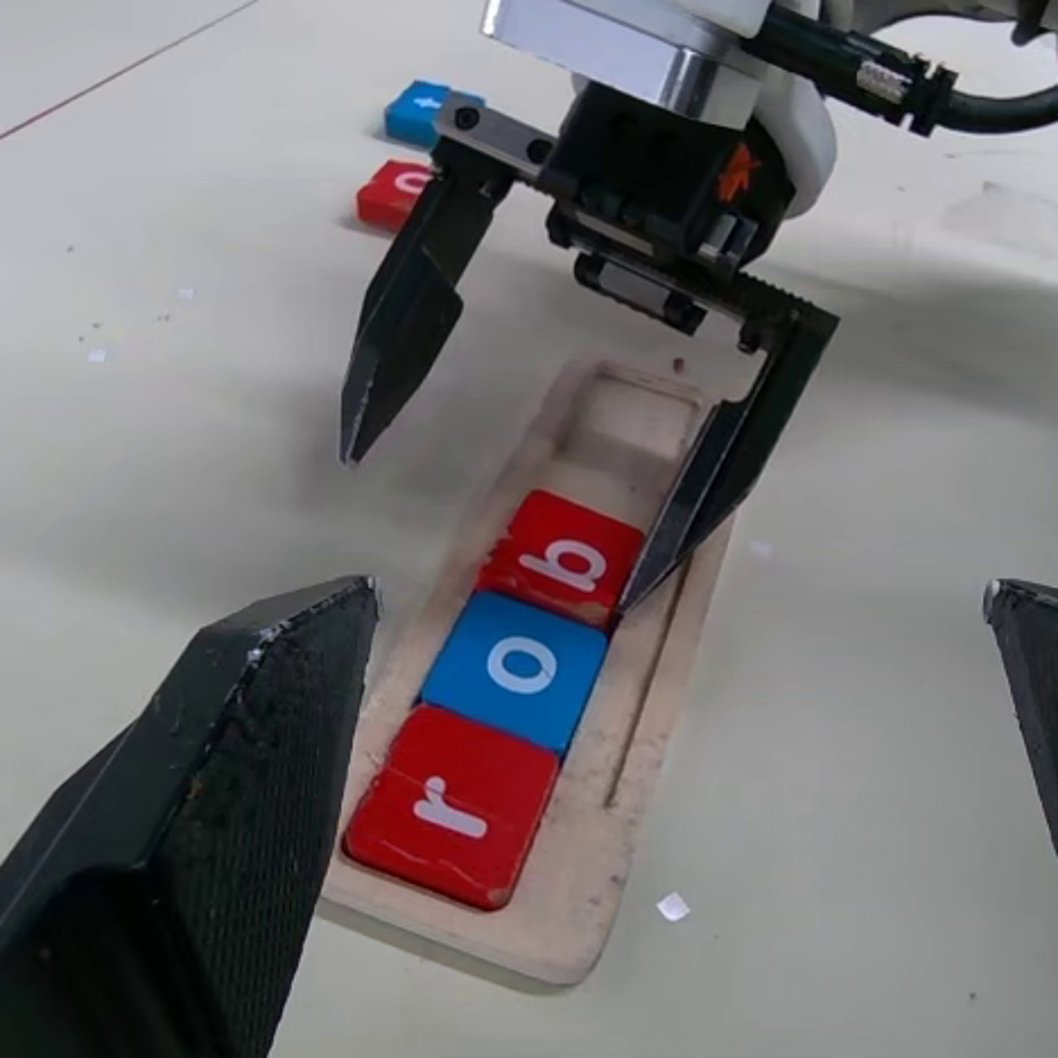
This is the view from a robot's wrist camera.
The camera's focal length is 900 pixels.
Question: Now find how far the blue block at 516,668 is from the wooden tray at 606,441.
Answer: roughly 7.9 cm

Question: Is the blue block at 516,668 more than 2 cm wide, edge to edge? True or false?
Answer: True

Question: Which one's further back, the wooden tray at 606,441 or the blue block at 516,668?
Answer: It would be the wooden tray.

